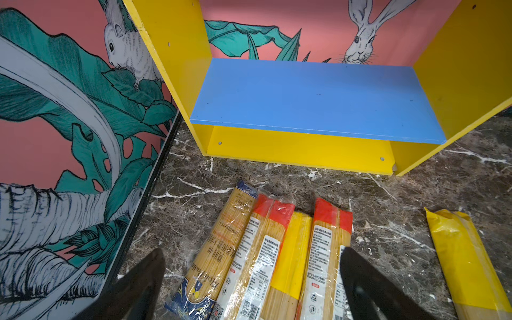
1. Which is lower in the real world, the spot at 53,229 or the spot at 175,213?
The spot at 175,213.
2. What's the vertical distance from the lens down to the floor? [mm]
421 millimeters.
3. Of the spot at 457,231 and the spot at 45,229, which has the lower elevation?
The spot at 457,231.
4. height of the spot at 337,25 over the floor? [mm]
195 millimeters.
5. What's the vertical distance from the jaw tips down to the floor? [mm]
314 millimeters.
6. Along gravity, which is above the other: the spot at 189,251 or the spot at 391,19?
The spot at 391,19.
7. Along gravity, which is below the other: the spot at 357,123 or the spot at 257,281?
The spot at 257,281.
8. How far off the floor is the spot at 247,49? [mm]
133 millimeters.
